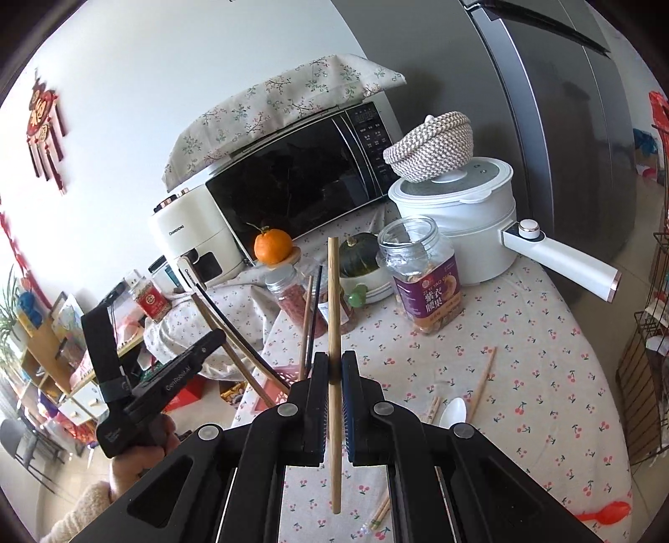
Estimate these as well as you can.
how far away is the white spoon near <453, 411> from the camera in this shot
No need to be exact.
27 cm.
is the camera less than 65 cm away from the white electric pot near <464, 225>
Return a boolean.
True
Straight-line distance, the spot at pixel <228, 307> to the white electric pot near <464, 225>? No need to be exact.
60 cm.
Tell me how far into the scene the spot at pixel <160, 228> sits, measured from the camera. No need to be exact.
58 cm.
